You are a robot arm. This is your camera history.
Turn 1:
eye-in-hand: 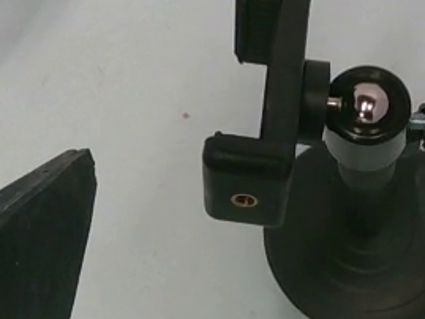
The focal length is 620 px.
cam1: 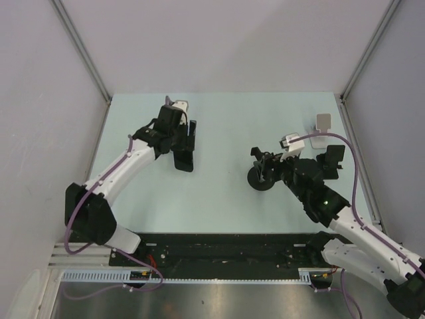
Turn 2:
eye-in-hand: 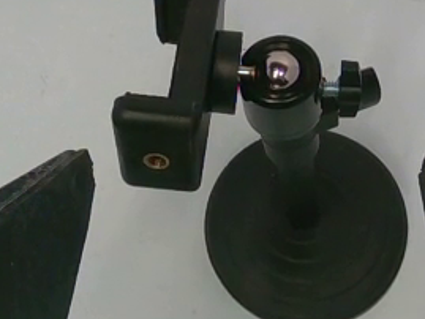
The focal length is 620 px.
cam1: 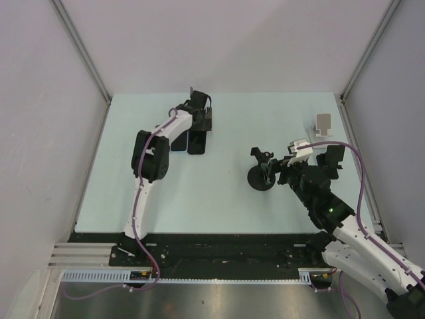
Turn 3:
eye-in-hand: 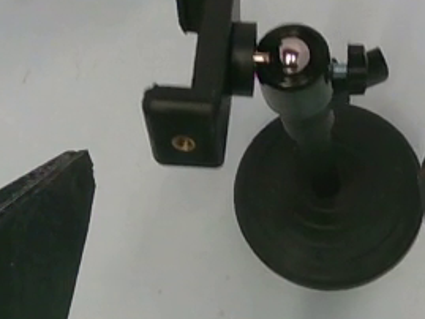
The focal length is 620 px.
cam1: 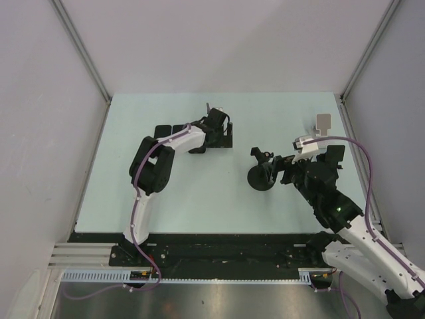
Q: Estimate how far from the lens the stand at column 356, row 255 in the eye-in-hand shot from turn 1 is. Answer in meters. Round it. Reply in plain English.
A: Close to 0.34 m.
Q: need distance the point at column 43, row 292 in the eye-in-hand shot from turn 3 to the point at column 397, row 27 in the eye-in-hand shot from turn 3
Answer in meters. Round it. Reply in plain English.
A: My estimate is 0.34 m.
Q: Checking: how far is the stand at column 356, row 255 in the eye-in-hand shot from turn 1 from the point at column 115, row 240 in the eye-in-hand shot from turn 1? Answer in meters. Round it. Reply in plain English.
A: About 0.14 m, straight-line.
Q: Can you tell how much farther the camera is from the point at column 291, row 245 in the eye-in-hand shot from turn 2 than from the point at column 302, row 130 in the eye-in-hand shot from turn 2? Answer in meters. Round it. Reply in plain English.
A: It's 0.14 m deeper.
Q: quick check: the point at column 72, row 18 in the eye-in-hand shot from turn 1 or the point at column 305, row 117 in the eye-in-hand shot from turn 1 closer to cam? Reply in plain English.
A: The point at column 305, row 117 in the eye-in-hand shot from turn 1 is nearer.
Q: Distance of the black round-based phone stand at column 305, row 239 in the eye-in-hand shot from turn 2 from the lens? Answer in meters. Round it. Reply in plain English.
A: It's 0.34 m away.
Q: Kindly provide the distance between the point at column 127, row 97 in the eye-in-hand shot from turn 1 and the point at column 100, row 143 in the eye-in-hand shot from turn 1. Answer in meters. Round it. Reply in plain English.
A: Best guess: 0.03 m.
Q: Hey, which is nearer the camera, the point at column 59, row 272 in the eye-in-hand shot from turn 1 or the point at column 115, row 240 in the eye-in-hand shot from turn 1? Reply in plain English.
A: Going with the point at column 59, row 272 in the eye-in-hand shot from turn 1.
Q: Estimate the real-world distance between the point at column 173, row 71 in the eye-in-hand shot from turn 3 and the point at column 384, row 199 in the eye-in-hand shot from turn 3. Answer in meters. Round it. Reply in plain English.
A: Just about 0.17 m.
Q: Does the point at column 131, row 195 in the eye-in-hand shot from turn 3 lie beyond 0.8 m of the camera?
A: no
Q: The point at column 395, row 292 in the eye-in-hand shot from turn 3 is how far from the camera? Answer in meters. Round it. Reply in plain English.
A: About 0.35 m.
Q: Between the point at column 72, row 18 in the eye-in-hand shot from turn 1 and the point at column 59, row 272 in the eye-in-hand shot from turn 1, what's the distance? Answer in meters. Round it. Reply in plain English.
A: I'd say 0.34 m.
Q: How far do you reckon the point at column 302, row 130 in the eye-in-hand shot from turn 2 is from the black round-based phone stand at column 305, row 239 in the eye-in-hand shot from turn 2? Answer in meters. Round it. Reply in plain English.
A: 0.15 m or so.
